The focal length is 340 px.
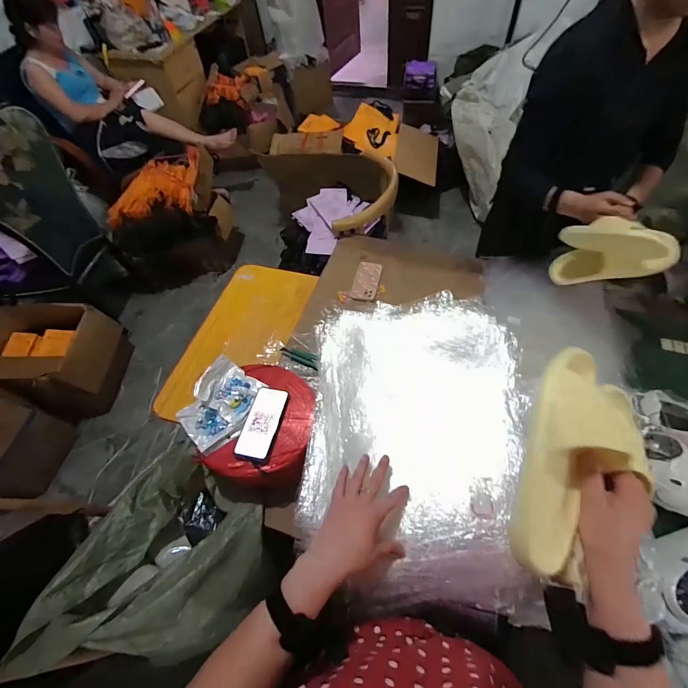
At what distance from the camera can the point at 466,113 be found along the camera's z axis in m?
1.983

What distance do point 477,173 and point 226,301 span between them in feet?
6.109

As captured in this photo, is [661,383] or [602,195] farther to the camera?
[661,383]

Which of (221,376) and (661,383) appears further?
(661,383)

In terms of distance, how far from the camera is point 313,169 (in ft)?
6.464

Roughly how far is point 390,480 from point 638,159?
117.2 cm

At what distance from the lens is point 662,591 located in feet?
1.881

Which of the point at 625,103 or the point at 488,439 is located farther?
the point at 625,103

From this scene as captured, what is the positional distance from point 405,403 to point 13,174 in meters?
1.741

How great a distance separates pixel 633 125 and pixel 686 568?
3.565ft

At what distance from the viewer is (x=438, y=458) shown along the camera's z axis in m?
0.541

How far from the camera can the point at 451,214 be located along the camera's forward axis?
260.7 cm

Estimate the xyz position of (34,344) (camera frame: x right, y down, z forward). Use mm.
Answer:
(-1463, 3, 1688)

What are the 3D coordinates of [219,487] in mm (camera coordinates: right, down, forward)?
(-298, 349, 836)

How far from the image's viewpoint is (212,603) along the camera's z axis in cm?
72.2

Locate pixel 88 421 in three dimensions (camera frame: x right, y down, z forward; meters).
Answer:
(-1.312, 0.400, 1.813)

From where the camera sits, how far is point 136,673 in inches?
43.90

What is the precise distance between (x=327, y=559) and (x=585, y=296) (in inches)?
41.84

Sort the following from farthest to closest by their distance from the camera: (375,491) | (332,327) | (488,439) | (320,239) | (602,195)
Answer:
1. (320,239)
2. (602,195)
3. (332,327)
4. (488,439)
5. (375,491)

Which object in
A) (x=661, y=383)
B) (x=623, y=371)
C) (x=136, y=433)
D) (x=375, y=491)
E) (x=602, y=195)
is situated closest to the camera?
(x=375, y=491)

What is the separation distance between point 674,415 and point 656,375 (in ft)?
1.261

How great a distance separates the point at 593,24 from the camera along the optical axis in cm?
81.2

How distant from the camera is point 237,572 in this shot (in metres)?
0.747
